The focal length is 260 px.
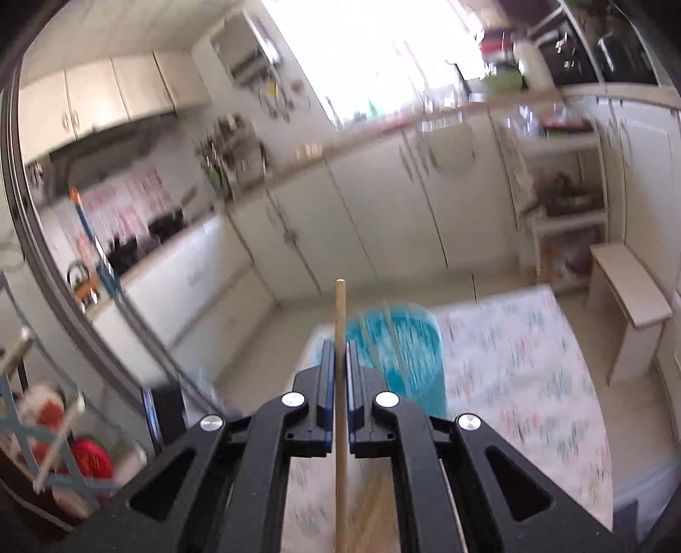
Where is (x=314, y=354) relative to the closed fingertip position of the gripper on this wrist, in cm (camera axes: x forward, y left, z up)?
(38.6, 5.4, -10.6)

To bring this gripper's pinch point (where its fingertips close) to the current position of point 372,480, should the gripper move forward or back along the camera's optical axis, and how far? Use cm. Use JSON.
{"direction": "forward", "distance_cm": 12.8}

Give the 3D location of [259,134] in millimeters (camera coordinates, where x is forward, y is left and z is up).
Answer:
(1580, 579, 1069)

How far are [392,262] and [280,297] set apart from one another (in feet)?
2.620

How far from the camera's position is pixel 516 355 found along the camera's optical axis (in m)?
0.308

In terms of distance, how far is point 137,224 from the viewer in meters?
1.346

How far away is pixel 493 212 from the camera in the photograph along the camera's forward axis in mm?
947

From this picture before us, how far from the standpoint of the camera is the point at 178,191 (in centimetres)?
164.4

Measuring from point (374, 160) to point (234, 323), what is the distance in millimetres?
1117

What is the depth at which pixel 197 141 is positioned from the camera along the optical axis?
66.36 inches

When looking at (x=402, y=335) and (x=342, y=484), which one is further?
(x=402, y=335)

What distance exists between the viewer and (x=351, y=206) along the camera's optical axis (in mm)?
1175

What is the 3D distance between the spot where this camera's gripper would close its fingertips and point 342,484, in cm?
6.7

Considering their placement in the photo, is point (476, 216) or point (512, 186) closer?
point (512, 186)

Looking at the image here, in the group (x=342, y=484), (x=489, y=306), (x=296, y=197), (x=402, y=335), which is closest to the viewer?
(x=342, y=484)

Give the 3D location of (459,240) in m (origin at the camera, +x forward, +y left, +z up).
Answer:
(1.088, -0.535, 0.197)

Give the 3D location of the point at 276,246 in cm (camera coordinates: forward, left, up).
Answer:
(144.7, 36.8, 21.9)

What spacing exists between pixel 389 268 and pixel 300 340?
595 millimetres

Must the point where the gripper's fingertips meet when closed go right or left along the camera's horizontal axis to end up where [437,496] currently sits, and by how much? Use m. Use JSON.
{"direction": "right", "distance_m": 0.020}

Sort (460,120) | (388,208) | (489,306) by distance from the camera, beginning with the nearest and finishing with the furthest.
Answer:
(489,306)
(460,120)
(388,208)

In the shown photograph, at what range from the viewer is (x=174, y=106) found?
1.207 m

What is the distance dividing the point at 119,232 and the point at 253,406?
4.545 ft

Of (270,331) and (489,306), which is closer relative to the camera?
(489,306)

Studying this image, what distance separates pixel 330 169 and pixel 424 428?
46.33 inches

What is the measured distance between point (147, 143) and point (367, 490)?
2088 millimetres

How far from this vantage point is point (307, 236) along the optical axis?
1.346m

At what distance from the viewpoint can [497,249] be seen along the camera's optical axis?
103.4 cm
